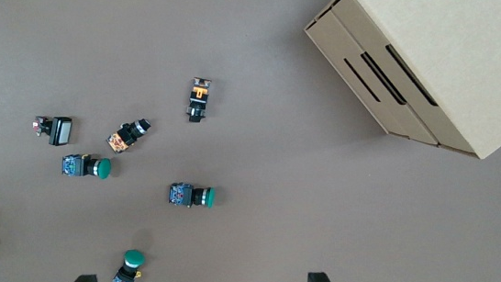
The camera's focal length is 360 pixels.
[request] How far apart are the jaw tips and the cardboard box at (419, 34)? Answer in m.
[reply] Approx. 0.349 m
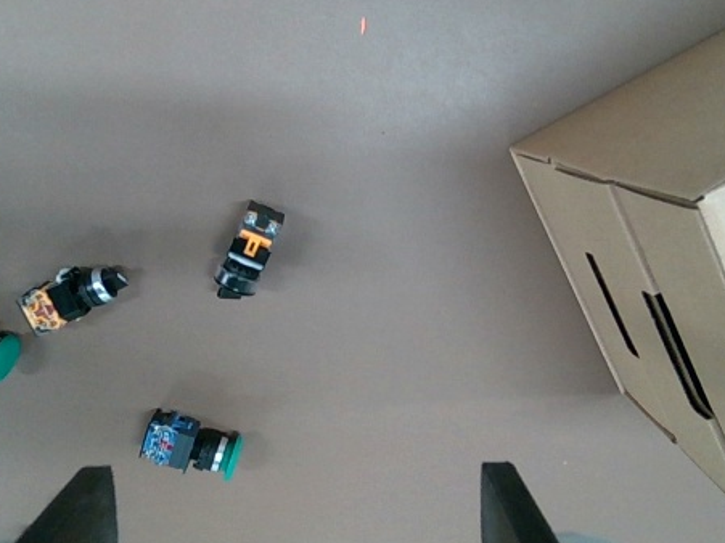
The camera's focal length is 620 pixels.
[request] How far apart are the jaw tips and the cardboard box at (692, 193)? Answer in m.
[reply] Approx. 0.194 m
